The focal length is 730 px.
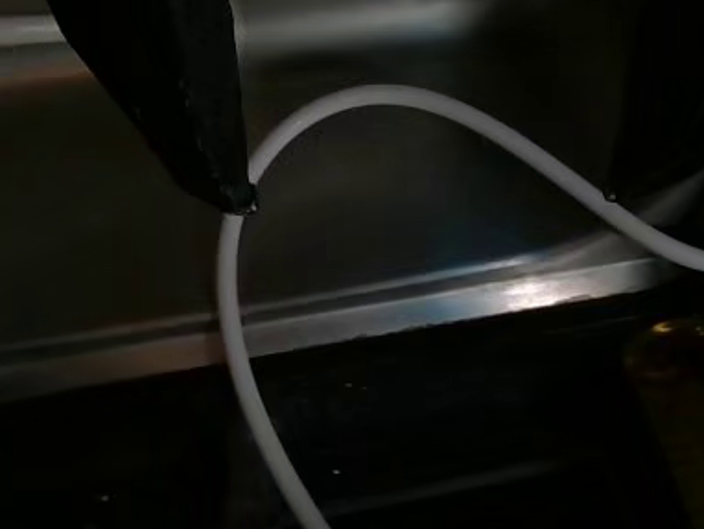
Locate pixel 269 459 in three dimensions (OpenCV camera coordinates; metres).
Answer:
(-0.042, 0.098, 0.362)

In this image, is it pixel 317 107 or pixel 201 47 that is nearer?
pixel 201 47

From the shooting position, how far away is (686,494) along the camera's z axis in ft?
1.33

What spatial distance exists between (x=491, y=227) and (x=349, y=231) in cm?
8.0

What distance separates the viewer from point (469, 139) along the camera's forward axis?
439mm

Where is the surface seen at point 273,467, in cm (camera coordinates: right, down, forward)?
(-3.9, 10.2, 35.9)

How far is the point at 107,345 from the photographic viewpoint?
0.38m

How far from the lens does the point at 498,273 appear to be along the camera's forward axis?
1.316 ft

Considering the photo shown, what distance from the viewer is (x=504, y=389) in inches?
18.11

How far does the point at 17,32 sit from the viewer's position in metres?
0.44

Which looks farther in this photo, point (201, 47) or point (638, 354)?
point (638, 354)

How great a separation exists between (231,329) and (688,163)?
31.2 cm

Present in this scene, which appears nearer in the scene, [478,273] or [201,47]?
[201,47]

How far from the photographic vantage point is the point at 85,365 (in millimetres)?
376

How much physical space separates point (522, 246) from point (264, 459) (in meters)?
0.18

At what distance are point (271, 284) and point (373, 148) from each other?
4.20 inches

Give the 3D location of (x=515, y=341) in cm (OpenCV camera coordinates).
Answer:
(9.9, 4.8, 44.3)

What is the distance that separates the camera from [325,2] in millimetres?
474

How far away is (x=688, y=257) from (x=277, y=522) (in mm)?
256

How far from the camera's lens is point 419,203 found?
419mm

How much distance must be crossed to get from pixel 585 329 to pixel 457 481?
0.12m
